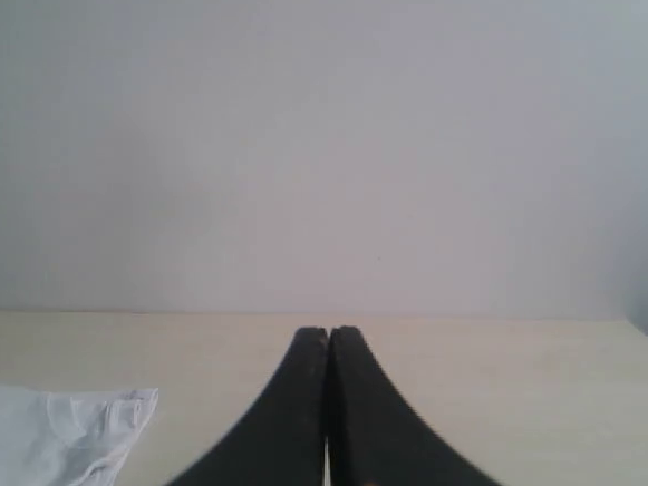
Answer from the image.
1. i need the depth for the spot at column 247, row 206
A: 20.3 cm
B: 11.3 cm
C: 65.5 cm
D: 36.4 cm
C: 65.5 cm
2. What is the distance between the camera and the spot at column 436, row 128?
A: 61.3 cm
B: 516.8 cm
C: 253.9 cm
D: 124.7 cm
A: 61.3 cm
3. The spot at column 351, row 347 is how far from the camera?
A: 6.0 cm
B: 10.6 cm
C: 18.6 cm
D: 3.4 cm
B: 10.6 cm
